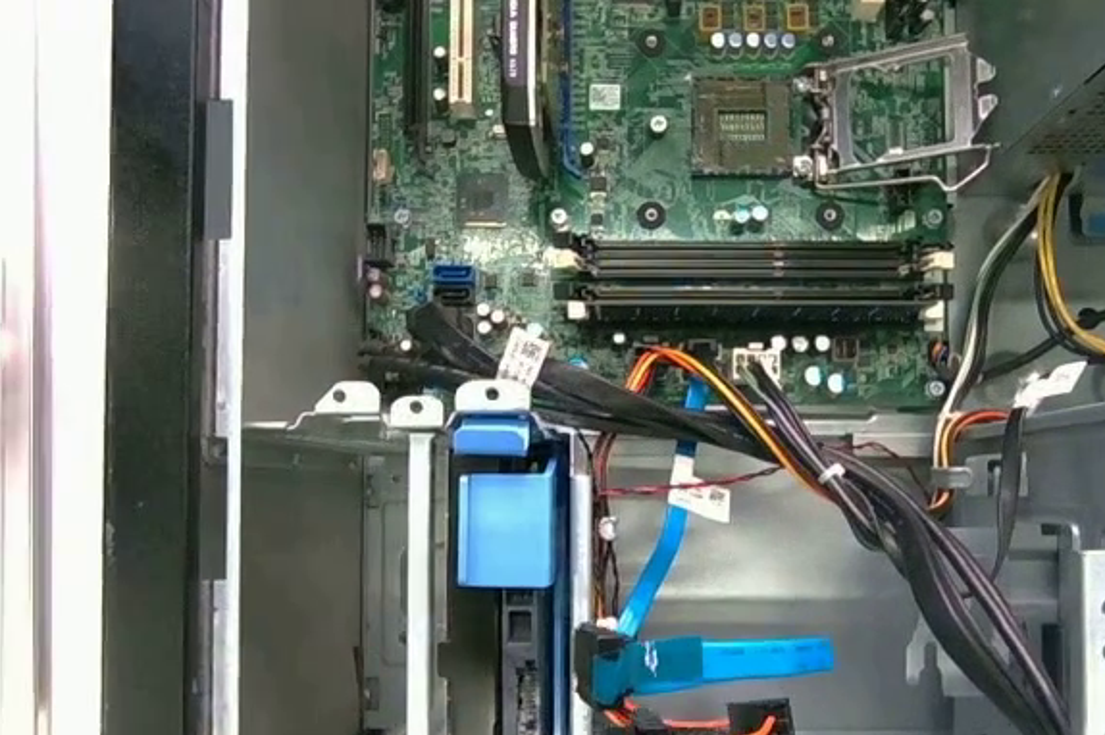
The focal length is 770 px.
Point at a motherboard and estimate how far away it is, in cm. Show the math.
Pixel: (591, 164)
Edge pixels: (368, 205), (948, 205)
Apparent size = 948 - 368 = 580 px
Actual size ≈ 24.4 cm
Depth = focal length * actual size / apparent size = 770 * 24.4 / 580 = 32.4 cm
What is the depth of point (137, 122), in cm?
16.4
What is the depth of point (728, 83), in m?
0.320
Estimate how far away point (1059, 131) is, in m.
0.273
